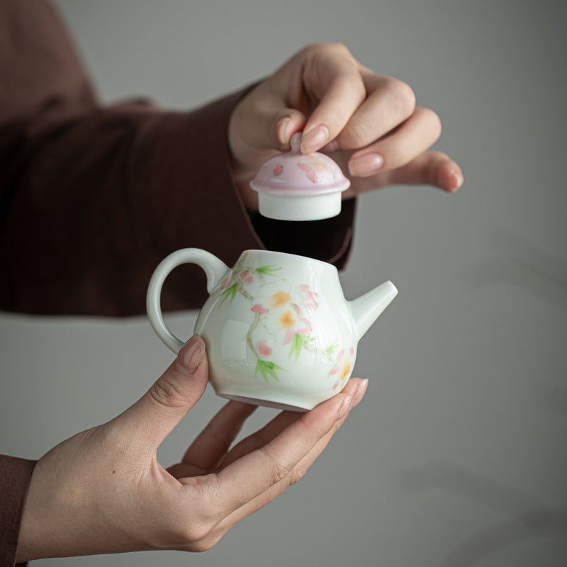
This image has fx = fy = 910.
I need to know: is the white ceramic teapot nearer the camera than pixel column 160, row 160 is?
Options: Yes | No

Yes

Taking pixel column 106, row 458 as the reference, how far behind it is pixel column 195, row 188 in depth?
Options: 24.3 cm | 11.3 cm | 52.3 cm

11.3 cm

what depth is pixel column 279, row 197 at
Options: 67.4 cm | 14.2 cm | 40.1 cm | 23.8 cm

40.1 cm

